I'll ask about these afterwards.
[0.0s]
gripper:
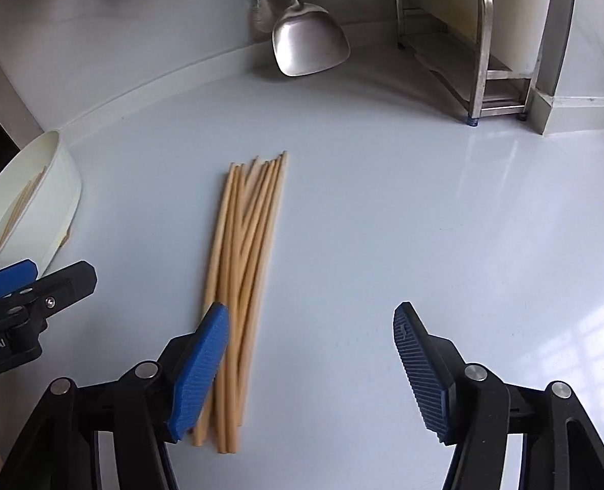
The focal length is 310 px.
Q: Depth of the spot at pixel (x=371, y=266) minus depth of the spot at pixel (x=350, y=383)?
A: How much farther the spot at pixel (x=371, y=266) is than the spot at pixel (x=350, y=383) from the camera: 0.039 m.
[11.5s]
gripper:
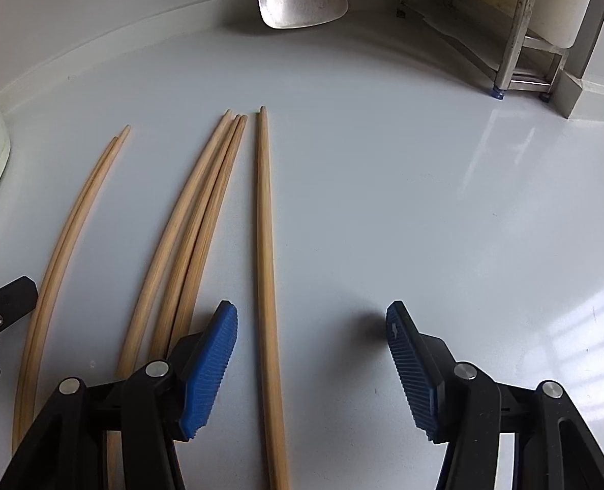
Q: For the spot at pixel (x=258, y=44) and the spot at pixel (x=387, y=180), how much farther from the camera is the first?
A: Subtracting the depth of the spot at pixel (x=387, y=180) from that of the spot at pixel (x=258, y=44) gives 0.106 m.
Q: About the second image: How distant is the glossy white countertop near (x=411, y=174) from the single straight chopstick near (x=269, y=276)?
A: The vector from the single straight chopstick near (x=269, y=276) to the glossy white countertop near (x=411, y=174) has a length of 0.096 m.
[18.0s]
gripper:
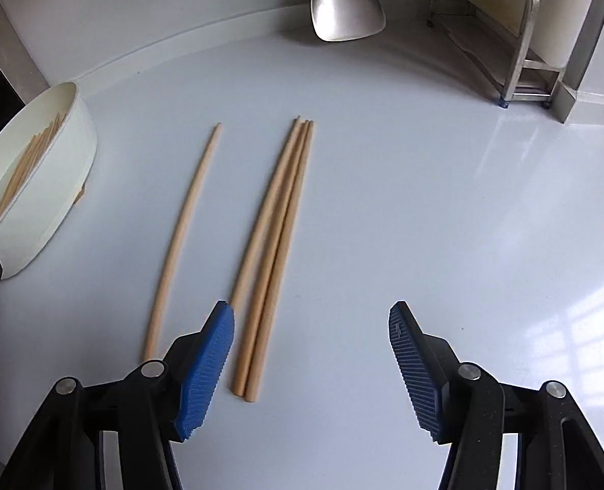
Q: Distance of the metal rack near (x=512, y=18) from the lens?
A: The metal rack near (x=512, y=18) lies at roughly 0.212 m from the camera.
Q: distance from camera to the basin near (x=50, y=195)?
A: The camera sees the basin near (x=50, y=195) at a depth of 0.234 m.
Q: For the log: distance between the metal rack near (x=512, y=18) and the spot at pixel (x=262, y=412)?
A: Going straight from the metal rack near (x=512, y=18) to the spot at pixel (x=262, y=412) covers 0.430 m.
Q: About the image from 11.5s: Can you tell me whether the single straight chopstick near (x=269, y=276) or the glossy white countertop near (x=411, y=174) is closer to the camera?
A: Out of the single straight chopstick near (x=269, y=276) and the glossy white countertop near (x=411, y=174), closest to the camera is the single straight chopstick.
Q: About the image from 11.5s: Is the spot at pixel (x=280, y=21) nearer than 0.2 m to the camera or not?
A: no
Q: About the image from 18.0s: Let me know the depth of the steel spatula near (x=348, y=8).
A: The steel spatula near (x=348, y=8) is at a depth of 0.302 m.
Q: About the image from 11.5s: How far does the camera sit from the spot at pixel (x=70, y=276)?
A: The spot at pixel (x=70, y=276) appears at a camera distance of 0.142 m.
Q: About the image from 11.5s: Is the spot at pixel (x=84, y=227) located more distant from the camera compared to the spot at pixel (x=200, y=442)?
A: yes
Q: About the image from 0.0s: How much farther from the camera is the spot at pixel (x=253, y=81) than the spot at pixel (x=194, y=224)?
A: The camera's distance to the spot at pixel (x=253, y=81) is greater than its distance to the spot at pixel (x=194, y=224) by 0.126 m.
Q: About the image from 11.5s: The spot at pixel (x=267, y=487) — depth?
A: The spot at pixel (x=267, y=487) has a depth from the camera of 0.091 m.
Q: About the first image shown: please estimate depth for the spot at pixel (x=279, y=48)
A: The spot at pixel (x=279, y=48) is at a depth of 0.333 m.
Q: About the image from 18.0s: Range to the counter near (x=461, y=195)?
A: The depth of the counter near (x=461, y=195) is 0.221 m.
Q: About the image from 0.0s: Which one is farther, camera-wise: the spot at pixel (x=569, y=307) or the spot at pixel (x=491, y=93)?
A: Of the spot at pixel (x=569, y=307) and the spot at pixel (x=491, y=93), the one farther from the camera is the spot at pixel (x=491, y=93).
